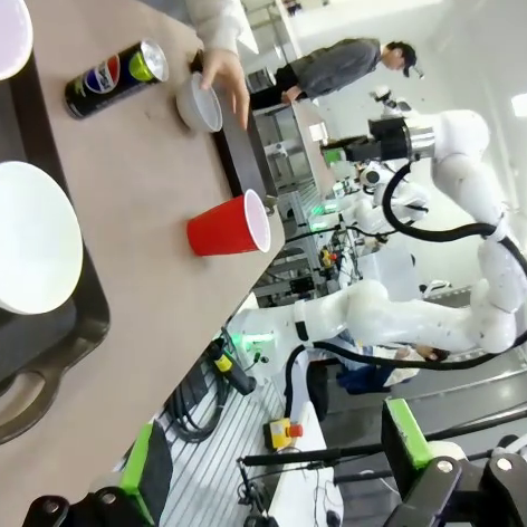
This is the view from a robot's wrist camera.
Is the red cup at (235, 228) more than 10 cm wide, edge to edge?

No

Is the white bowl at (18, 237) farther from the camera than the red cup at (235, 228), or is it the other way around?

The red cup

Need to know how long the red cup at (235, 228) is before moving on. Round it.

Roughly 13 cm

